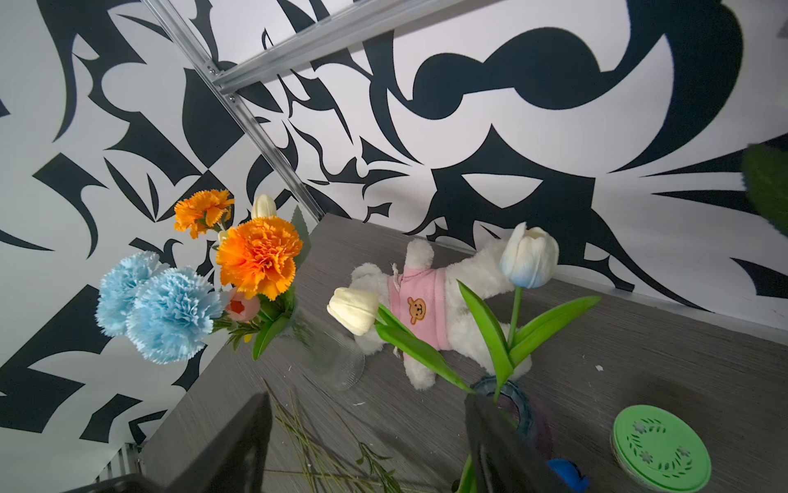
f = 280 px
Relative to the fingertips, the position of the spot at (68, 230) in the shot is higher.
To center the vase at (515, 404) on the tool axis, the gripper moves 13 cm to the right and 16 cm down.
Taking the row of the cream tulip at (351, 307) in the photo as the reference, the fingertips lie below it.
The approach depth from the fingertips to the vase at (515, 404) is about 11 cm.
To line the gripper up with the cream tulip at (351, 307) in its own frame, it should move 3 cm to the left and 6 cm down.
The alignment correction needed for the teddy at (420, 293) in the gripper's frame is 6 cm to the right and 17 cm down.
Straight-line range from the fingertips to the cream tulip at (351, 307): 14 cm.
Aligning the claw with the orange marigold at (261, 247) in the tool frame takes 11 cm to the left and 2 cm down.
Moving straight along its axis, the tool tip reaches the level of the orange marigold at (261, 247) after 16 cm.
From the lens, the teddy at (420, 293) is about 43 cm away.
